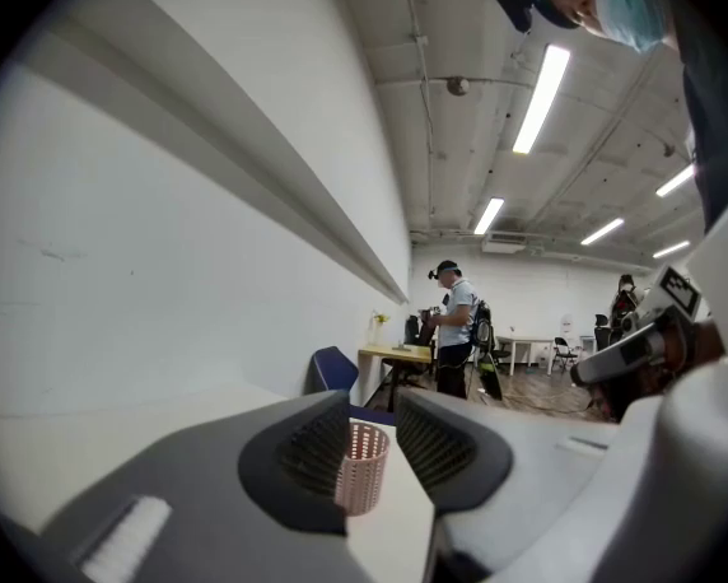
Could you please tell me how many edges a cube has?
A cube has twelve edges.

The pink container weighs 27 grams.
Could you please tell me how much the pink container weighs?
27 grams

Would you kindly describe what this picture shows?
A gripper's two dark jaws are around a pink perforated container on a white table, with people, desks and chairs in a bright room beyond.

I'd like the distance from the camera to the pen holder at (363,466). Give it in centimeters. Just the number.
16

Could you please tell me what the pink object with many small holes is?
A perforated basket or holder

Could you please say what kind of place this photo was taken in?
An indoor workspace with white walls

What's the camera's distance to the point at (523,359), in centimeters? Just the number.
345

